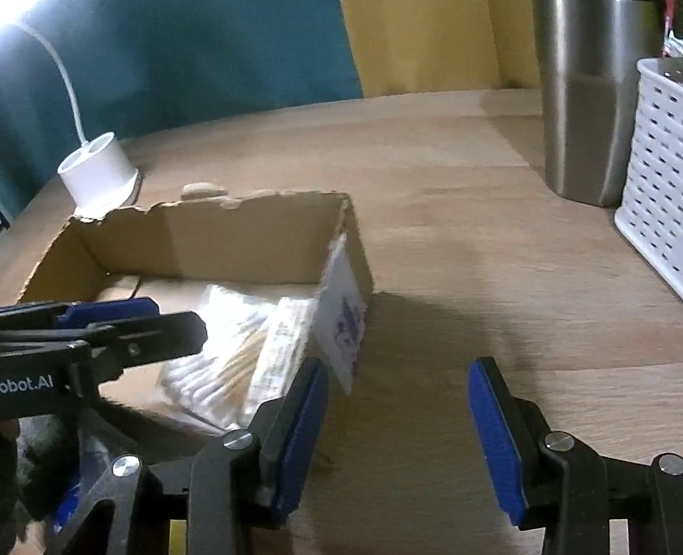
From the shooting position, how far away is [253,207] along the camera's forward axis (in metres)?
0.211

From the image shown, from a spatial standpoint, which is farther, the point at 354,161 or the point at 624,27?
the point at 354,161

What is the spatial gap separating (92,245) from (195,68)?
0.300 metres

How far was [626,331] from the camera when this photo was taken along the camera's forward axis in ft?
0.553

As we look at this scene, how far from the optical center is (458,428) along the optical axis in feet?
0.554

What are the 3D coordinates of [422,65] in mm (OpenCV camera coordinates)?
(86, -241, 392)

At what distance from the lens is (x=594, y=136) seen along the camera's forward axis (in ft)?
0.642

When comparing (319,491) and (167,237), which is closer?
(319,491)

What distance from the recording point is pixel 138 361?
0.468 ft

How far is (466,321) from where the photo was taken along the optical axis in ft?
0.679

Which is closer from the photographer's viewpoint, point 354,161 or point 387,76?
point 354,161

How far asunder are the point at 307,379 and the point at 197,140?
18.73 inches

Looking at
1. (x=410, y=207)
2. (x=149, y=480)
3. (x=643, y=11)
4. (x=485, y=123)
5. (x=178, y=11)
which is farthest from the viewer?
(x=178, y=11)

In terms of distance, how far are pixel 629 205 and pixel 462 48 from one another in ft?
0.888

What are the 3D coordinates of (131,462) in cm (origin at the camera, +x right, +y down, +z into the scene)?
(-4.8, 4.0, 7.1)

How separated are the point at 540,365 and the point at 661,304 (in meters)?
0.087

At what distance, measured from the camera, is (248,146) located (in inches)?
16.91

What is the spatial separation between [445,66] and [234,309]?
0.356m

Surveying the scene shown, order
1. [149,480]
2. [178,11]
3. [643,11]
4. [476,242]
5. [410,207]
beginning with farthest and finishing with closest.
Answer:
[178,11] > [410,207] > [476,242] > [643,11] > [149,480]

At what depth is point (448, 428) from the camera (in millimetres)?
171

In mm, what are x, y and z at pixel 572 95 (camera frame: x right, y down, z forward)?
(137, -111, 189)

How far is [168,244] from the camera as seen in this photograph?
0.854ft

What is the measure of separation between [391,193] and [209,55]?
338 mm
